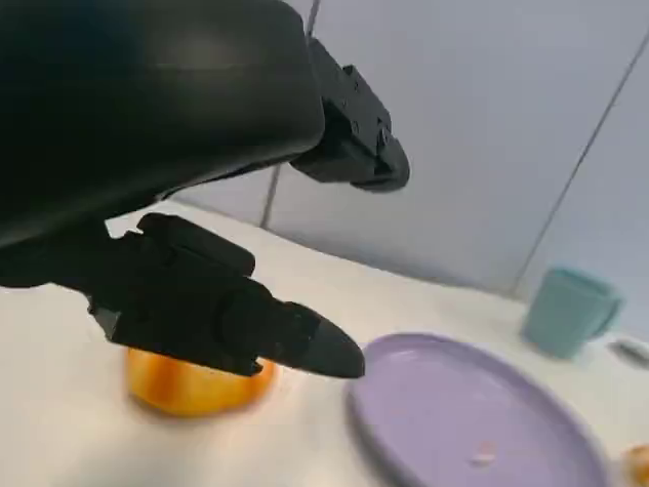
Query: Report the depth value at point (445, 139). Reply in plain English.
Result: 55.7 cm or so.
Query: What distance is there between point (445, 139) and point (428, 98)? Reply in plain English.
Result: roughly 6.1 cm
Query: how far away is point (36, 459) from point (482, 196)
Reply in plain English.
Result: Best guess: 56.5 cm.
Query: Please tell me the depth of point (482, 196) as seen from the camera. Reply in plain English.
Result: About 58.5 cm.
